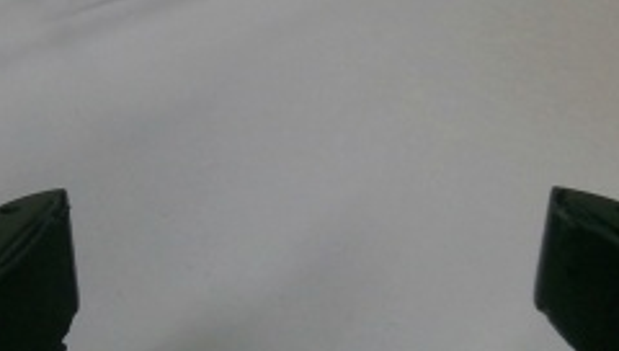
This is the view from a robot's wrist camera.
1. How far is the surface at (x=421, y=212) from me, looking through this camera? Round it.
about 18 cm
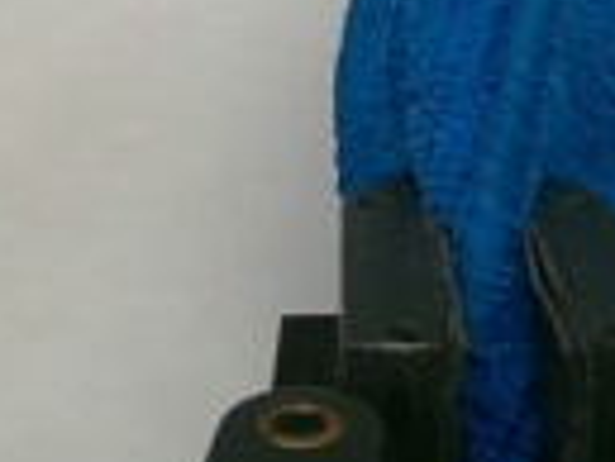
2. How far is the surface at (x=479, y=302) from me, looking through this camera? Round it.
about 9 cm
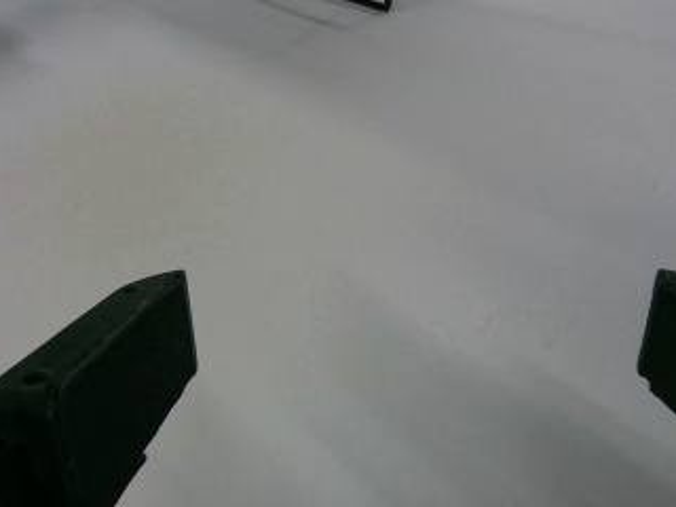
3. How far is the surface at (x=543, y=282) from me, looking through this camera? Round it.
about 14 cm
